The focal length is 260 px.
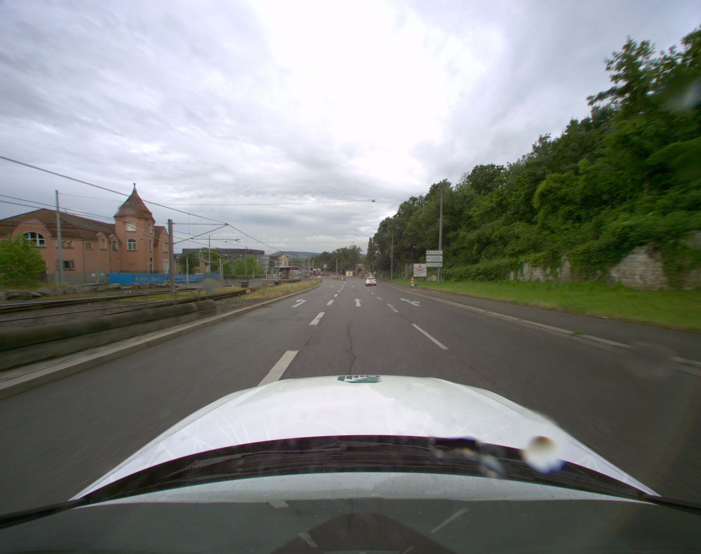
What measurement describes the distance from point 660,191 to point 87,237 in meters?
65.9

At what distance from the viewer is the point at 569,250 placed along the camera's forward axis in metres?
15.2

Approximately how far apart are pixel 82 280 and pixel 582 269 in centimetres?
6139

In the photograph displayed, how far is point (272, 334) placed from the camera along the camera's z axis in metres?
7.09

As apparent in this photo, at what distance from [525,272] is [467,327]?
14.8m

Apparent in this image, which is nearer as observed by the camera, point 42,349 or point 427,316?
point 42,349

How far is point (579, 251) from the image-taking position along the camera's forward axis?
14.5 m

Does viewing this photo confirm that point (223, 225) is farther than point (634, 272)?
Yes

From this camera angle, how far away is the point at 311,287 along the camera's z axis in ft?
119

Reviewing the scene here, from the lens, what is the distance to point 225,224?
22.6 m

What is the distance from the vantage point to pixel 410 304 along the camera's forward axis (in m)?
14.2

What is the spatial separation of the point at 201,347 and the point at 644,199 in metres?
18.8

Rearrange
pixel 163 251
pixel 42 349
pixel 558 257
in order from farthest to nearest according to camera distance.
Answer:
1. pixel 163 251
2. pixel 558 257
3. pixel 42 349

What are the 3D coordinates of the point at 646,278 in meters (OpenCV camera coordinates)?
(12.61, 0.12, 11.38)

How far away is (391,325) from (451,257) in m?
31.0

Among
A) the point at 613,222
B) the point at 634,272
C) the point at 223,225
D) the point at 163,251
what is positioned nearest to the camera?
the point at 634,272

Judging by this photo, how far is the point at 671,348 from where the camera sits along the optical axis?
4805 mm

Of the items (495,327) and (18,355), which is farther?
(495,327)

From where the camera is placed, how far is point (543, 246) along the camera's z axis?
64.2 ft

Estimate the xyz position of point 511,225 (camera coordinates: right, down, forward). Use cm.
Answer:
(1419, -445, 2380)

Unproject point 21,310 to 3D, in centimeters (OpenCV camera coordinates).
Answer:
(-1820, 191, 1430)

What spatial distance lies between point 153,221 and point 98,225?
8.83 metres

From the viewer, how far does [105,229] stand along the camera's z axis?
5157cm
